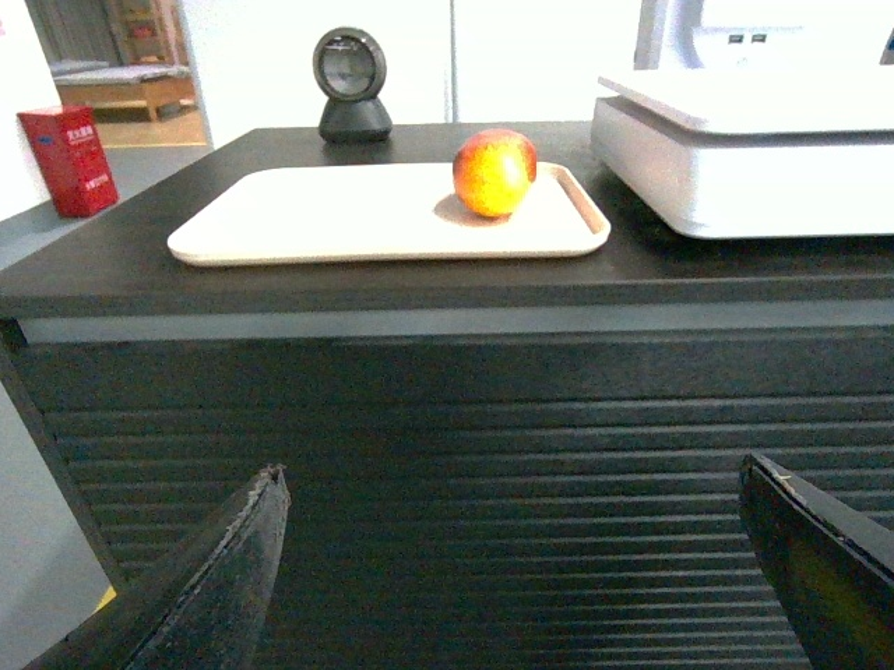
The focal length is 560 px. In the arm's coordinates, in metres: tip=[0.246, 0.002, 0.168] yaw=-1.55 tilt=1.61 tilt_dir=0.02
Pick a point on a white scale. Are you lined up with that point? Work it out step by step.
White scale: at (756, 155)
Going straight down, the gripper lands: below the picture
Error right in the picture ≈ 0.164 m
Error up in the picture ≈ 0.258 m
Picture right, in the arm's axes = (cos(yaw), sin(yaw)) = (cos(-1.55), sin(-1.55)) = (0.021, -1.000)
Picture up, in the arm's axes = (-sin(yaw), cos(yaw)) = (1.000, 0.021)
Move = error right × picture right + error up × picture up = 0.164 × (0.021, -1.000) + 0.258 × (1.000, 0.021) = (0.261, -0.159) m
New position = tip + move = (0.246, 0.002) + (0.261, -0.159) = (0.507, -0.157) m
Distance to move = √(0.261² + (-0.159)²) = 0.306 m
Lined up (within 0.02 m)? 0.306 ≥ 0.02, so no
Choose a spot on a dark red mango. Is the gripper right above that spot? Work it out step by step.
Dark red mango: at (493, 172)
Going straight down, the gripper lands: below the picture
Error right in the picture ≈ 0.018 m
Error up in the picture ≈ 0.336 m
Picture right, in the arm's axes = (cos(yaw), sin(yaw)) = (cos(-1.55), sin(-1.55)) = (0.021, -1.000)
Picture up, in the arm's axes = (-sin(yaw), cos(yaw)) = (1.000, 0.021)
Move = error right × picture right + error up × picture up = 0.018 × (0.021, -1.000) + 0.336 × (1.000, 0.021) = (0.336, -0.011) m
New position = tip + move = (0.246, 0.002) + (0.336, -0.011) = (0.582, -0.009) m
Distance to move = √(0.336² + (-0.011)²) = 0.336 m
Lined up (within 0.02 m)? 0.336 ≥ 0.02, so no
